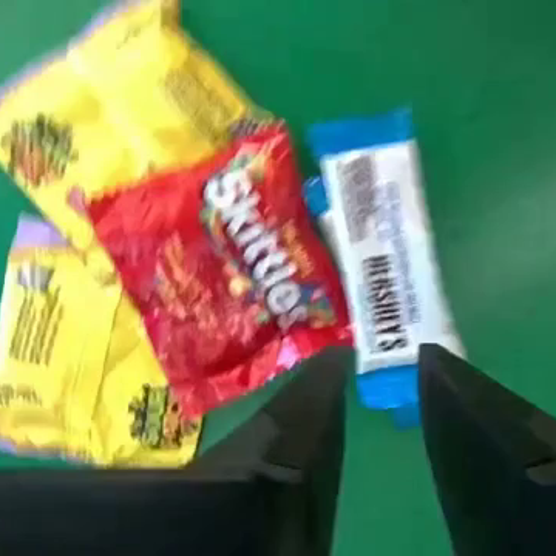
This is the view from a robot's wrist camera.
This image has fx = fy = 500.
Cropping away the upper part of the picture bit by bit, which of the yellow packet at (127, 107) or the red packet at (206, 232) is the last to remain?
the red packet
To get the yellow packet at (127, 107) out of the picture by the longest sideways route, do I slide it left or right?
right
